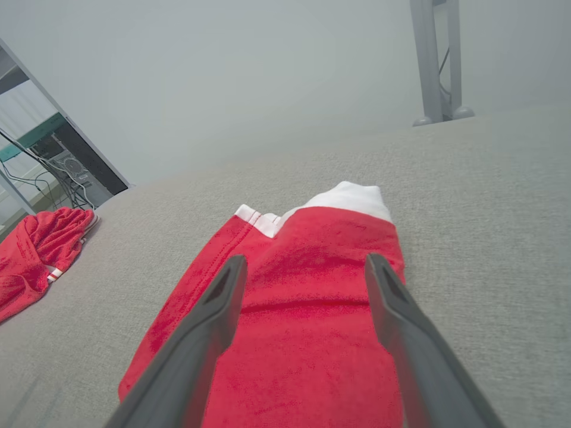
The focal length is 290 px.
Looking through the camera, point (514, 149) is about 10 inches away.
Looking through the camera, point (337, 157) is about 14 inches away.
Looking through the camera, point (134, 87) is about 30 inches away.
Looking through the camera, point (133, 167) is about 39 inches away.
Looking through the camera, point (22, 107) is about 74 inches away.
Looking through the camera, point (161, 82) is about 28 inches away.
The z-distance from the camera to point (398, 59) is 21 inches.
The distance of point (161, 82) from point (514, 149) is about 29 inches.
